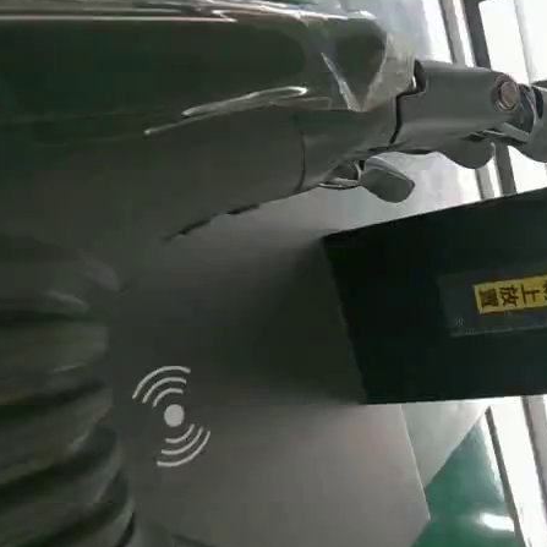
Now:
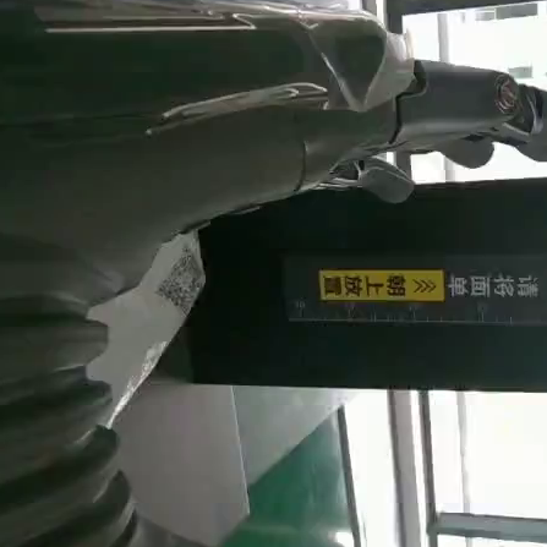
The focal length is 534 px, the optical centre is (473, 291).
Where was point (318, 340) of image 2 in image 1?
[480, 352]
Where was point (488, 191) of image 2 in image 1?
out of view
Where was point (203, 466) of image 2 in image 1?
[386, 479]
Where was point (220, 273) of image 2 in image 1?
[379, 299]
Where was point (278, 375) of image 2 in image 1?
[445, 389]
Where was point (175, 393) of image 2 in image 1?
[351, 414]
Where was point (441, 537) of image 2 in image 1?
out of view
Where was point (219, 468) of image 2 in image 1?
[399, 479]
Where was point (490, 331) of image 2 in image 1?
out of view
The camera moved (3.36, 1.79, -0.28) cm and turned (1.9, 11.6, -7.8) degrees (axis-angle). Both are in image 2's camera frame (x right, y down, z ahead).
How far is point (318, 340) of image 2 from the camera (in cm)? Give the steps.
Match in image 1: (480, 352)
Lens distortion: small
With the camera's turn undone = (480, 352) rotated by (-1.9, -11.6, 7.8) degrees = (361, 364)
Disparity in x = 361 - 318 = 43 px
Pixels from centre = 361 - 473 = -112 px
Depth = (focal length * move right - pixels from centre * move ahead) / disparity = (534 * 3.36 - (-112) * (-0.28)) / 43 = (1794.24 - 31.36) / 43 = 1762.88 / 43 = 41.0 cm
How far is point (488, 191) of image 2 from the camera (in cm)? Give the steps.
Match in image 1: out of view, so can't triangulate
Depth by eye ~ 35.2 cm
